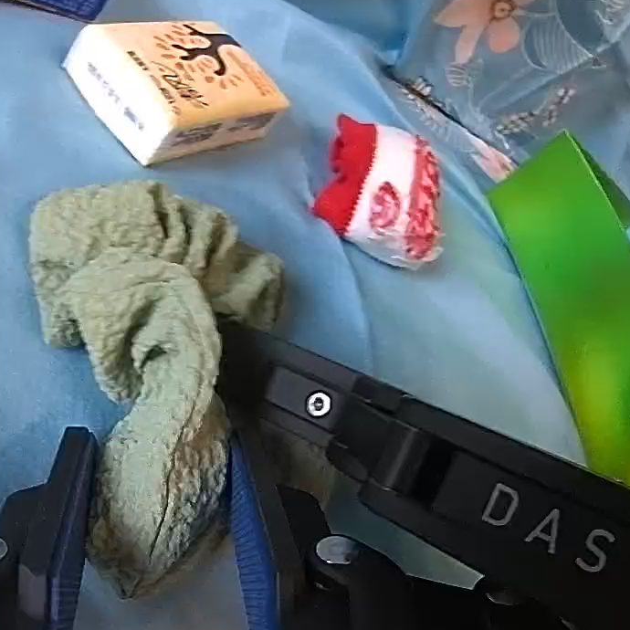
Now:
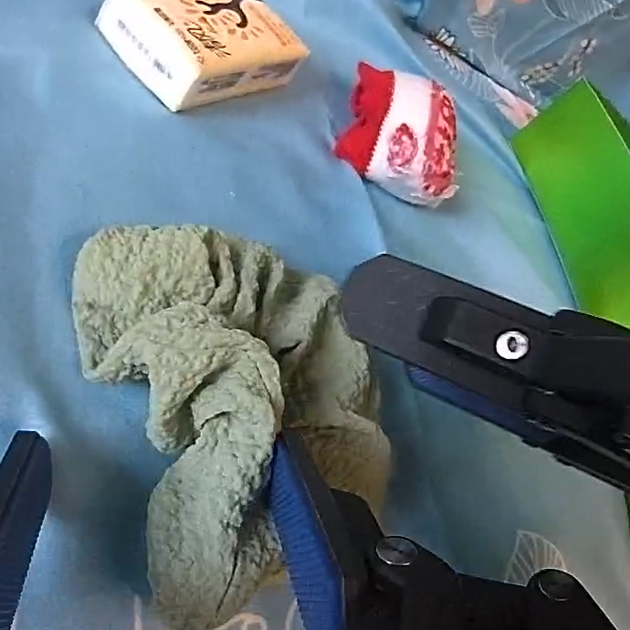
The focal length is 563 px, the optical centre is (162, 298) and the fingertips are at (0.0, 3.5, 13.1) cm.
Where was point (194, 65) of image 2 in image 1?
[169, 115]
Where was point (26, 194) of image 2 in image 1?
out of view
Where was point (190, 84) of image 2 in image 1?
[163, 136]
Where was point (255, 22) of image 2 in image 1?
[233, 70]
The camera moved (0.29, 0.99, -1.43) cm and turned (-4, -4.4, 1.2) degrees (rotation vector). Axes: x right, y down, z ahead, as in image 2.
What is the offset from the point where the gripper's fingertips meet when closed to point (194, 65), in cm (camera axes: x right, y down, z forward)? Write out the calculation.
In image 1: (169, 115)
Lens distortion: too large to triangulate
Estimated depth ≈ 18.0 cm
Right of the camera ≈ 1.1 cm
Down from the camera ≈ -8.0 cm
From the fingertips = (right, down, depth) - fingertips = (1.1, -8.0, 18.0) - (0.0, 3.5, 13.1) = (1.1, -11.5, 4.9) cm
Between the fingers? no
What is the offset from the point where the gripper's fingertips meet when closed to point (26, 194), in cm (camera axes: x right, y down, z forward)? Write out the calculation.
In image 1: out of view, so can't triangulate
Estimated depth ≈ 15.7 cm
Right of the camera = (x - centre x) · depth / focal length = (26 - 162) · 15.7 / 563 = -3.8 cm
Down from the camera = (y - centre y) · depth / focal length = (194 - 298) · 15.7 / 563 = -2.9 cm
From the fingertips = (right, down, depth) - fingertips = (-3.8, -2.9, 15.7) - (0.0, 3.5, 13.1) = (-3.8, -6.4, 2.6) cm
Between the fingers? no
